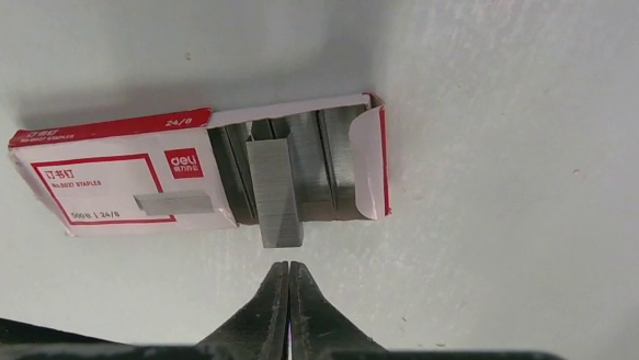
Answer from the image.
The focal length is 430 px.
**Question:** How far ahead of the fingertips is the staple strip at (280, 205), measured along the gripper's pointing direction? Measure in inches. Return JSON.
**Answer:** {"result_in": 0.4}

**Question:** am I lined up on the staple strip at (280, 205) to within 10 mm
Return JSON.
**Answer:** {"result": false}

